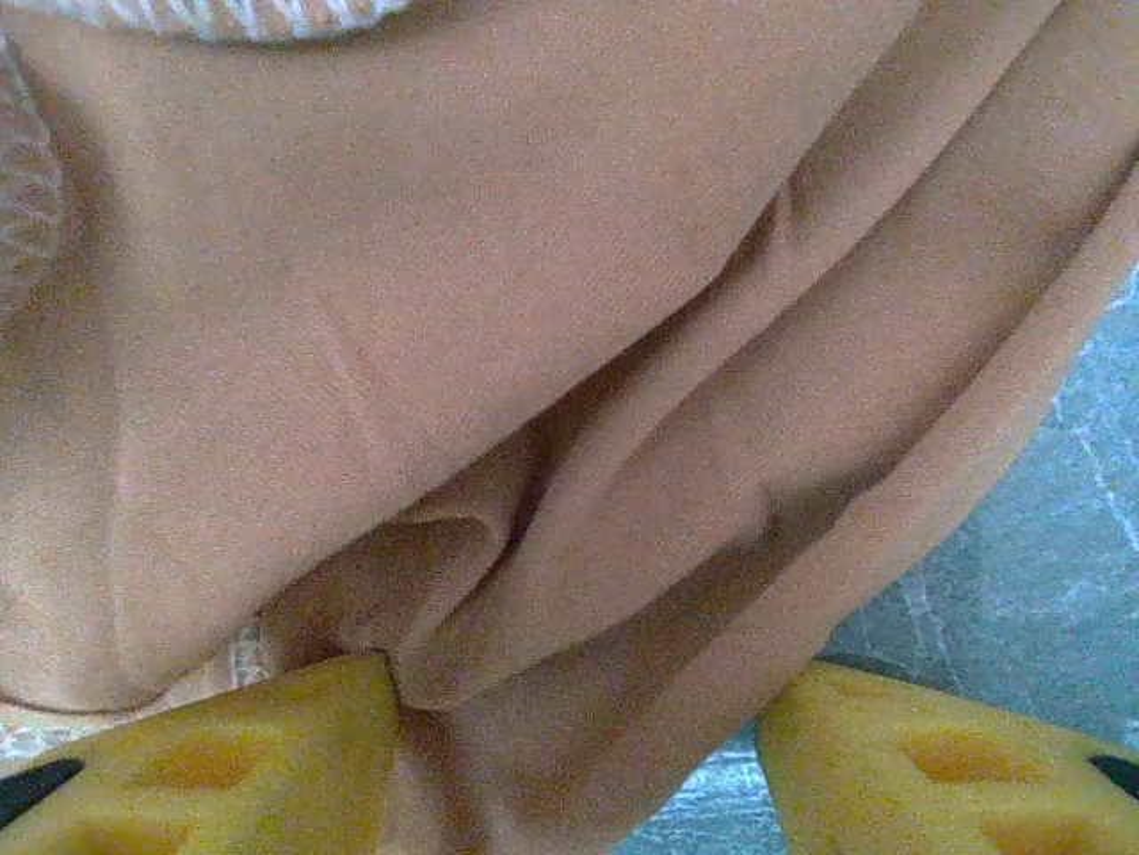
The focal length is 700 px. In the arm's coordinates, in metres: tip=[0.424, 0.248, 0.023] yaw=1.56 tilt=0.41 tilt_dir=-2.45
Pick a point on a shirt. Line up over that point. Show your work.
Shirt: pixel (447, 321)
Going straight down, the gripper lands at: (579, 683)
Gap right in the image: about -0.008 m
Gap up in the image: about 0.048 m
Image right, in the arm's axes = (cos(yaw), sin(yaw)) = (cos(1.56), sin(1.56)) = (0.011, 1.000)
Image up, in the arm's axes = (-sin(yaw), cos(yaw)) = (-1.000, 0.011)
Move = gap right * image right + gap up * image up = -0.008 * (0.011, 1.000) + 0.048 * (-1.000, 0.011) = (-0.048, -0.007) m
Target = tip + move = (0.424, 0.248) + (-0.048, -0.007) = (0.376, 0.241) m
Distance to move = sqrt((-0.048)^2 + (-0.007)^2) = 0.049 m
Lined up before moving (within 0.02 m)? 0.049 >= 0.02, so no
